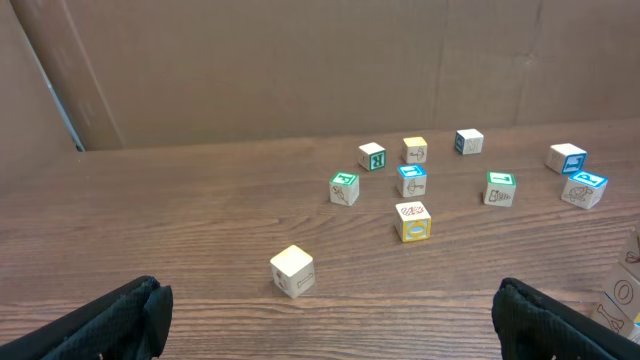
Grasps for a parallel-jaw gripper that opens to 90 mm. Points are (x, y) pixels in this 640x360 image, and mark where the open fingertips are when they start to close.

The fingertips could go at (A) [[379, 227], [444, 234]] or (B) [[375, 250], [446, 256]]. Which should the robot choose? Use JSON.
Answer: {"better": "A", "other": "misses"}

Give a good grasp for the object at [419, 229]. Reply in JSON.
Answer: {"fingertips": [[387, 231], [432, 224]]}

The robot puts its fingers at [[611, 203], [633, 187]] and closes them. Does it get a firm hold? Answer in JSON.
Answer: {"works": false, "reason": "finger_hits_object"}

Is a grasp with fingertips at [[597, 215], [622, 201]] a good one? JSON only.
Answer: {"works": false, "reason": "slips"}

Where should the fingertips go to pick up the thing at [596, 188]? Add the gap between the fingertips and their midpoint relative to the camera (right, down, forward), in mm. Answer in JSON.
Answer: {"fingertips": [[556, 198], [606, 194]], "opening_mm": 61, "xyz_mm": [312, 18, 385]}

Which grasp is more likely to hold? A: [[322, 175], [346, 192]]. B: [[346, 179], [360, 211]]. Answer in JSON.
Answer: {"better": "B", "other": "finger_hits_object"}

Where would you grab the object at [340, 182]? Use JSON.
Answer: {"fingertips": [[327, 190], [362, 199]]}

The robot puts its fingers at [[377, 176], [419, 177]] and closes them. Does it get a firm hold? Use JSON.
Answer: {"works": false, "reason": "slips"}

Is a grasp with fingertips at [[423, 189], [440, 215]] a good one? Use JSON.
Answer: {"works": false, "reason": "finger_hits_object"}

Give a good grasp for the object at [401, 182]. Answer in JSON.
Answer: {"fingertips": [[389, 185], [433, 188]]}

